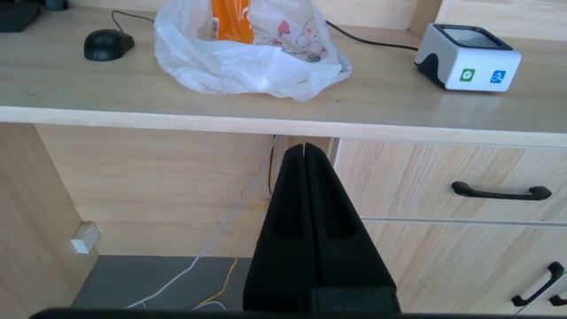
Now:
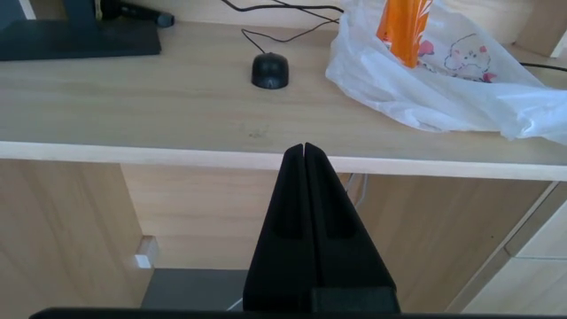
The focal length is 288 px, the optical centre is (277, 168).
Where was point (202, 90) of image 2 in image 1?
[28, 62]
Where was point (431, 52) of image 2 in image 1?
[288, 31]
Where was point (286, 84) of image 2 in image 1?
[118, 57]
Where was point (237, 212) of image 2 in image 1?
[170, 198]
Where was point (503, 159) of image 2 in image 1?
[253, 114]
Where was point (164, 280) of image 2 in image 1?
[107, 266]
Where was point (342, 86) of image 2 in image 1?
[159, 57]
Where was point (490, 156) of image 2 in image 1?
[244, 112]
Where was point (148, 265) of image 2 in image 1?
[86, 250]
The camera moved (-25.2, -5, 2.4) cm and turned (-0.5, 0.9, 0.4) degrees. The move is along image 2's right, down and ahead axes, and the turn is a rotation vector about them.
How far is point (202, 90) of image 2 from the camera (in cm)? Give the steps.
Same point in image 1: (28, 62)
Lens distortion: small
Corrected for the turn = (28, 62) rotated by (0.5, -0.9, -0.4) degrees = (18, 59)
Parallax in x = 18 − 202 = -184 px
Pixels from centre = 18 − 277 = -259 px
Depth = (focal length × move right − pixels from centre × move ahead) / parallax = (288 × (-25.2) − (-259) × 2.4) / (-184) = (-7257.6 − (-621.6)) / (-184) = -6636 / (-184) = 36.1 cm
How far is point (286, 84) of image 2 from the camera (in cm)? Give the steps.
Same point in image 1: (118, 57)
Lens distortion: small
Corrected for the turn = (118, 57) rotated by (0.5, -0.9, -0.4) degrees = (111, 54)
Parallax in x = 111 − 286 = -175 px
Pixels from centre = 111 − 277 = -166 px
Depth = (focal length × move right − pixels from centre × move ahead) / parallax = (288 × (-25.2) − (-166) × 2.4) / (-175) = (-7257.6 − (-398.4)) / (-175) = -6859.2 / (-175) = 39.2 cm
